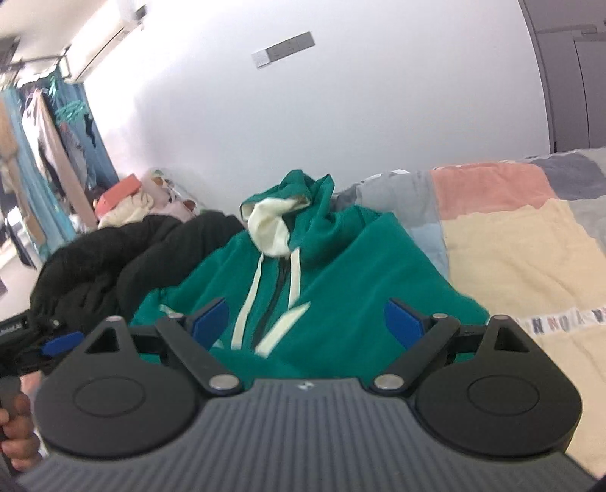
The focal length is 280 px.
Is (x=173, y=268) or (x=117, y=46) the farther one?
(x=117, y=46)

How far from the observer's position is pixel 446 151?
1.498 m

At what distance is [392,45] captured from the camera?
4.171 ft

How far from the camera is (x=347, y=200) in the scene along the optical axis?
1.818 feet

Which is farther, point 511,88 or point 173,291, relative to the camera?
point 511,88

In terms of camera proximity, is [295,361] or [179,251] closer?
[295,361]

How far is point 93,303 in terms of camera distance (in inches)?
18.10

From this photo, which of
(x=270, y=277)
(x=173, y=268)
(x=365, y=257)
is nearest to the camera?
(x=365, y=257)

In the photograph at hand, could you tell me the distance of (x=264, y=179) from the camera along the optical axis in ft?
5.901

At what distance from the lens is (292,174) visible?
1.919 ft

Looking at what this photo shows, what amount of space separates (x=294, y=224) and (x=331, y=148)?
4.137 feet

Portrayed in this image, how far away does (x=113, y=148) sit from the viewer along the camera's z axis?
1.824m

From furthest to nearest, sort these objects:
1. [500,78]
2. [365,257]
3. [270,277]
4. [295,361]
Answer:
[500,78] > [270,277] > [365,257] > [295,361]

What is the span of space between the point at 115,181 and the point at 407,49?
2.305 m

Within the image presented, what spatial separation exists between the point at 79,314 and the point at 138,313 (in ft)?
0.695

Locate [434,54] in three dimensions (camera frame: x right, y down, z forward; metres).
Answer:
(0.742, -1.055, 1.240)

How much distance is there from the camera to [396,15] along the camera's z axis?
1.172 metres

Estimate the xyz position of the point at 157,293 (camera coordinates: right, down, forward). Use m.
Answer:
(-0.257, 0.100, 0.428)

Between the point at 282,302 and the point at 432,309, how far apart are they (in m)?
0.203

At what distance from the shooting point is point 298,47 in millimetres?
1375

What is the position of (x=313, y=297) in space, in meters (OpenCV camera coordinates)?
(0.008, 0.070, 0.316)

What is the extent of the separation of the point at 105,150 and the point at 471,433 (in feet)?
8.257

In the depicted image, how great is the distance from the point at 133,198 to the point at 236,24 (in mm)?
1356
